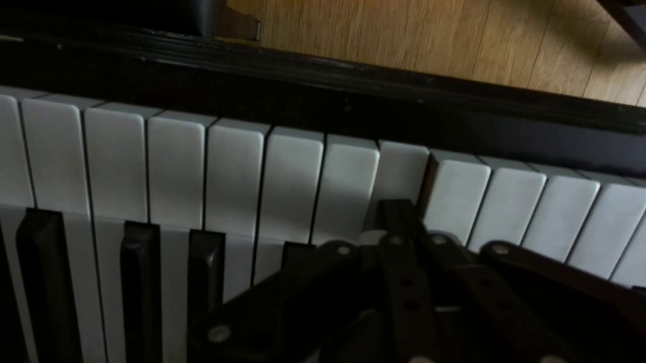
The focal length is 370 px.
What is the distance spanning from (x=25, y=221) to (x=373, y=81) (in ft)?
0.524

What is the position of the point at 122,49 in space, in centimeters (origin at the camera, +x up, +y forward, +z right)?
(5.5, 15.4, -8.4)

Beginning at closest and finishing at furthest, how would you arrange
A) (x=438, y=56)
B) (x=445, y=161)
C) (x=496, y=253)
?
(x=496, y=253)
(x=445, y=161)
(x=438, y=56)

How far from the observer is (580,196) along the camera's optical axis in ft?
0.513

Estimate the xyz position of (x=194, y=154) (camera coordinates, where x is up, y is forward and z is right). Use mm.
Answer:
(11, 148, -52)

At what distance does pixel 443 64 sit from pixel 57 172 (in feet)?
2.695

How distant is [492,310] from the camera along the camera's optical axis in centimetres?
8.6

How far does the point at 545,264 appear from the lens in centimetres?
11.2

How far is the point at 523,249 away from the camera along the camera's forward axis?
12.0 cm

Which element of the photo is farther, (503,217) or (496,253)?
(503,217)

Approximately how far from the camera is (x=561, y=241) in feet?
0.540

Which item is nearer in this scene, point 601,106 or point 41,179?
point 41,179

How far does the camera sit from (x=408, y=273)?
0.101 meters

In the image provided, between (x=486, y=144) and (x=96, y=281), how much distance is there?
0.189m

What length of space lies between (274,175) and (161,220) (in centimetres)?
5.3

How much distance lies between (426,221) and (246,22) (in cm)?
62.1

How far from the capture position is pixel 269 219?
161 millimetres

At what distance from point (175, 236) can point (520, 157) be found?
159 mm

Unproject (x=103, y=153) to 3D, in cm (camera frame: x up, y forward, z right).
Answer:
(1.2, 14.8, -8.9)

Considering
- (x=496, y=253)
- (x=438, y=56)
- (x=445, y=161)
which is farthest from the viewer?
(x=438, y=56)

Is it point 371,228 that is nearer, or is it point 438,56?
point 371,228

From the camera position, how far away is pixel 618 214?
15.9cm

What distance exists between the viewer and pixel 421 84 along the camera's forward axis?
18.3 cm
